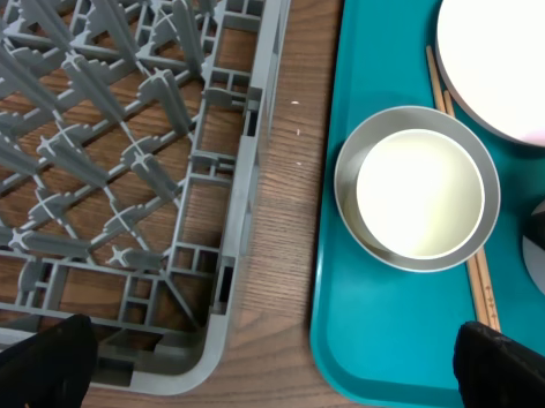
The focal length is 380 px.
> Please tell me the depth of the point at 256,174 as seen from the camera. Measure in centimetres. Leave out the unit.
23.7
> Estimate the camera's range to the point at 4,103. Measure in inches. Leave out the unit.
11.7
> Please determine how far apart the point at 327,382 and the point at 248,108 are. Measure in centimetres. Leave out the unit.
19.6
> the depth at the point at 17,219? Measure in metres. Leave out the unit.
0.285
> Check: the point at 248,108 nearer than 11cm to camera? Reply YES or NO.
NO
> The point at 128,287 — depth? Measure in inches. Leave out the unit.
10.5
